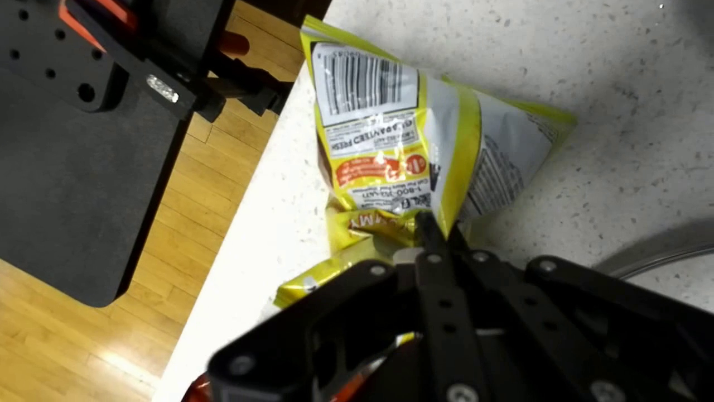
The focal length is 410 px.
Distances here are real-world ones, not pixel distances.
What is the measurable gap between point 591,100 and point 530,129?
0.188 ft

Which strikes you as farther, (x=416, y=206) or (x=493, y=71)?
(x=493, y=71)

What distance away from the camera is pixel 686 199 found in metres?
0.197

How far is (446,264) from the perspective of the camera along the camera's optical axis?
119 mm

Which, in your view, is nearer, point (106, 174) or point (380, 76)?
point (380, 76)

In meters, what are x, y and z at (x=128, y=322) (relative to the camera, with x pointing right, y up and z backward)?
(-0.784, -0.424, -1.370)

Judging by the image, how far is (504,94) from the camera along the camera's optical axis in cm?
19.7

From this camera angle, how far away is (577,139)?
198 millimetres

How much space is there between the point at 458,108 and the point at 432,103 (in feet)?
0.034

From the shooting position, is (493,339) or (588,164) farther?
(588,164)

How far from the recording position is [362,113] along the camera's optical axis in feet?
0.525

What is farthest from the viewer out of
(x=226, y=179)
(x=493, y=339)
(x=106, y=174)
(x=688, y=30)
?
(x=226, y=179)

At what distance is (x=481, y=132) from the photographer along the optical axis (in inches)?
6.08

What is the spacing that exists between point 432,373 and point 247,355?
3.9 centimetres

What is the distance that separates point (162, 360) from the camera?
1.400m

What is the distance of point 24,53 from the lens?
0.836 feet

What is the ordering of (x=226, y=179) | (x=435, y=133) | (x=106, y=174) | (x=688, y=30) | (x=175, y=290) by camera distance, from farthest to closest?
(x=175, y=290)
(x=226, y=179)
(x=106, y=174)
(x=688, y=30)
(x=435, y=133)

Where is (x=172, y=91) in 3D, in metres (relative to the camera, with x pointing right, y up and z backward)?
(-0.099, 0.055, -0.214)

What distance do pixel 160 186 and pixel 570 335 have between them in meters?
0.278

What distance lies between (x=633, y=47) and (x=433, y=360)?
182mm

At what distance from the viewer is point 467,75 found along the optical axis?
0.197 metres

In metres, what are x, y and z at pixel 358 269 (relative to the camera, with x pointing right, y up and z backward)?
(-0.001, -0.021, -0.119)

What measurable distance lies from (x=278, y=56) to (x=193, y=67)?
88.3 centimetres
